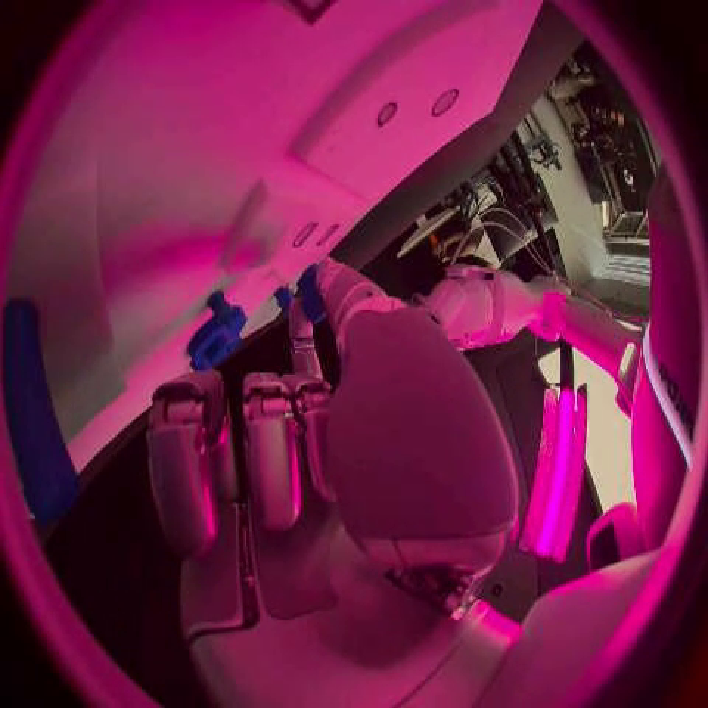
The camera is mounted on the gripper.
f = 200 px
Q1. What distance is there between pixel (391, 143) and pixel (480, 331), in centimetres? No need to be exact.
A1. 24 cm

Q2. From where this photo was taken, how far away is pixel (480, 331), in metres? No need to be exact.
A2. 0.25 m

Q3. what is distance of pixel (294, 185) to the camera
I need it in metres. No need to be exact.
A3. 0.08 m

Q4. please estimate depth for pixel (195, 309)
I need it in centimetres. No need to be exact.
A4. 11 cm

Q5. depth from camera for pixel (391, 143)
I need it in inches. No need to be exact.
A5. 4 in

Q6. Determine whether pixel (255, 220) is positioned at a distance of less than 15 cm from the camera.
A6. yes

